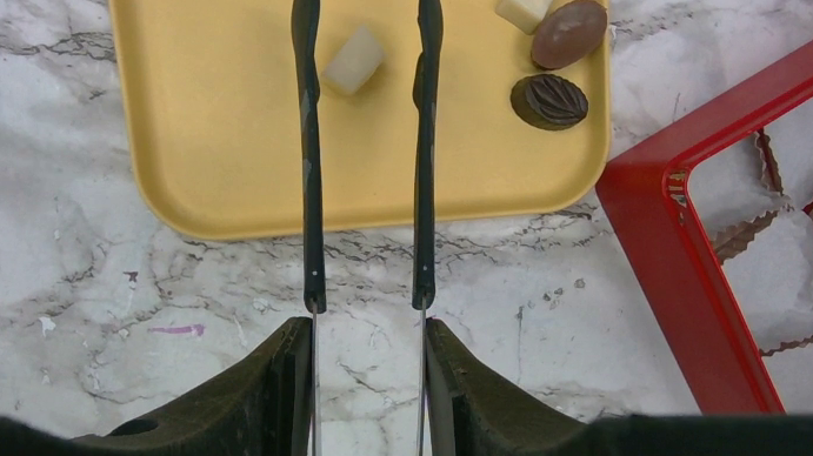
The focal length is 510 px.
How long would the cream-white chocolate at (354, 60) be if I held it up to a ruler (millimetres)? 27
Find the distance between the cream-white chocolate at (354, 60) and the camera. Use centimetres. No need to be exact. 21
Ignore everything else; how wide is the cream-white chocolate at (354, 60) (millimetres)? 16
